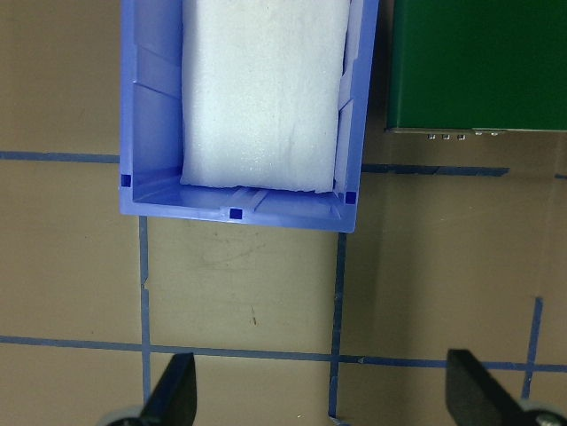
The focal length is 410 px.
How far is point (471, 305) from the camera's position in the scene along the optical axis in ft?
1.63

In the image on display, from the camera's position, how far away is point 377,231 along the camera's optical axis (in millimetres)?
485

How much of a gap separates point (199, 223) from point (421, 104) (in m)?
0.28

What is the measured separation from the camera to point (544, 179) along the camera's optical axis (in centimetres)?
46.7

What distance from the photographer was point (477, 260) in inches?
19.12

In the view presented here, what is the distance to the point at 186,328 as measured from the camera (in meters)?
0.52

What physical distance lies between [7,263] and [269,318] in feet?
1.10

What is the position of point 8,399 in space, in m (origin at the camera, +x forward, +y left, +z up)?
(0.545, 0.371, -0.247)

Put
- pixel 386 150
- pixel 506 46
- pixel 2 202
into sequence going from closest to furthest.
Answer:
pixel 506 46, pixel 386 150, pixel 2 202

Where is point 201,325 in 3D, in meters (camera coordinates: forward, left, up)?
(0.515, 0.106, -0.139)

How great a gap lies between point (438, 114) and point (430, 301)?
0.750 ft

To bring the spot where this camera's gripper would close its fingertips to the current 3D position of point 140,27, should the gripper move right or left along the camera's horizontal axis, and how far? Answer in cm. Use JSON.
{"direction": "left", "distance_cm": 13.2}

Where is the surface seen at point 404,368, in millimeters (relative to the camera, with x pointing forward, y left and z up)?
(513, -148, -192)

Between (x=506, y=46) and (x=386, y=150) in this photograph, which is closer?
(x=506, y=46)

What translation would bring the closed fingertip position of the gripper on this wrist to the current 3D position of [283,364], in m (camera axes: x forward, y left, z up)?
(0.358, 0.015, -0.131)

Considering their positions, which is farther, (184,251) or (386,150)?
(184,251)

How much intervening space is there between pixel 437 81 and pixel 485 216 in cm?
18.0

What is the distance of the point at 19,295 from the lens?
519mm

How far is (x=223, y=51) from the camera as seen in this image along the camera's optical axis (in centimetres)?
42.8

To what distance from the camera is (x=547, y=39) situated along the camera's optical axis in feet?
1.23

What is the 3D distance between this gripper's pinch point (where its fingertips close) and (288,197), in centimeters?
28.2

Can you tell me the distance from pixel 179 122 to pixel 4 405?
1.484ft

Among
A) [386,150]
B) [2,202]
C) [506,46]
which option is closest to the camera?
[506,46]

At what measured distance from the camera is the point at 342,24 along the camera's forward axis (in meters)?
0.42

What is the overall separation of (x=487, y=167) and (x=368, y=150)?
5.39 inches

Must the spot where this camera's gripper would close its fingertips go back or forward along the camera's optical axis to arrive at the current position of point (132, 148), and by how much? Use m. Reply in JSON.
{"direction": "forward", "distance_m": 0.183}

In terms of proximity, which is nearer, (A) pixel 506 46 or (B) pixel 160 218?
(A) pixel 506 46
